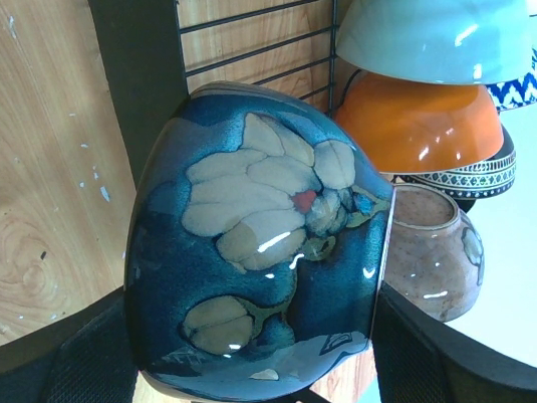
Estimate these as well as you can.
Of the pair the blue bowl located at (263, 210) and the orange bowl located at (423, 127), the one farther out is the orange bowl.
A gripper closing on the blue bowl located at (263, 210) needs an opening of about 6.7 centimeters.
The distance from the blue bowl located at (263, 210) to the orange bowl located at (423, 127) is 18.7 centimeters.
